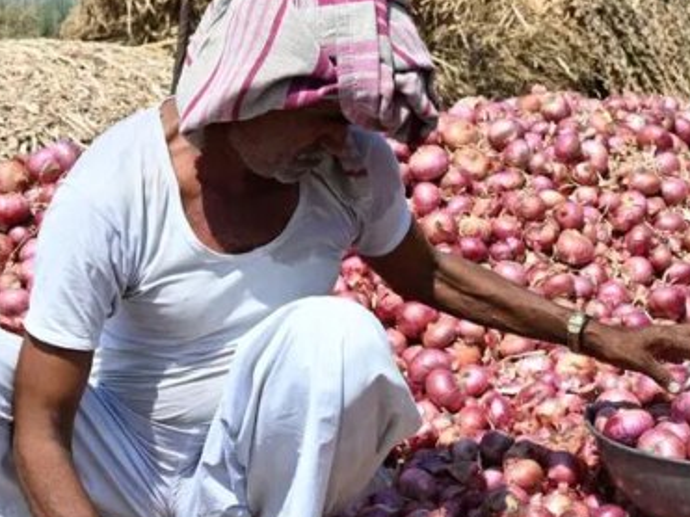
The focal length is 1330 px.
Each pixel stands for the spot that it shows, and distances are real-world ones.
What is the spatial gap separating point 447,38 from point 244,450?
552 centimetres

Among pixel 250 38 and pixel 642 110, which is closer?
pixel 250 38

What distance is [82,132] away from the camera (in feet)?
17.7

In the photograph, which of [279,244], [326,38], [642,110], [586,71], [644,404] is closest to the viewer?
[326,38]

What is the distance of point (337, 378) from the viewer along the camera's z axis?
7.69 ft

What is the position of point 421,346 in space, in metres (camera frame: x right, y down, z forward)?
(0.23, 0.27, 4.01)

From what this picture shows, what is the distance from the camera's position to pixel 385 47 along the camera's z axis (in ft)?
6.91

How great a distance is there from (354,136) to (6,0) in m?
10.7

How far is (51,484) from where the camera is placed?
2.22 m

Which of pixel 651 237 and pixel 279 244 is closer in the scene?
pixel 279 244

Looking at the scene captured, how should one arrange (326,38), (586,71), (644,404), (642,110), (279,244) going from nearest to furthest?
1. (326,38)
2. (279,244)
3. (644,404)
4. (642,110)
5. (586,71)

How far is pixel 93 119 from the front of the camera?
221 inches

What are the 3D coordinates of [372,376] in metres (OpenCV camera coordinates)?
(0.05, 0.21, 2.37)

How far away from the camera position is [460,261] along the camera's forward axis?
292 cm

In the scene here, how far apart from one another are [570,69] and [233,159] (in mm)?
5227

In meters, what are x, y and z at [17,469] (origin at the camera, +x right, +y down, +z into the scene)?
(-0.58, 0.37, 2.32)

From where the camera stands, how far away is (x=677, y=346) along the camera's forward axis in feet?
9.44

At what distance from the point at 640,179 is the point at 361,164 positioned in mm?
2675

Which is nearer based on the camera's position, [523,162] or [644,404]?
[644,404]

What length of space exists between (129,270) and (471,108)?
3.28 m

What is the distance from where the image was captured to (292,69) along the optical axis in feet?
6.75

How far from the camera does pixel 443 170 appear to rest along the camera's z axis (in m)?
4.86

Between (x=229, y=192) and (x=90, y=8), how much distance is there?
772 centimetres
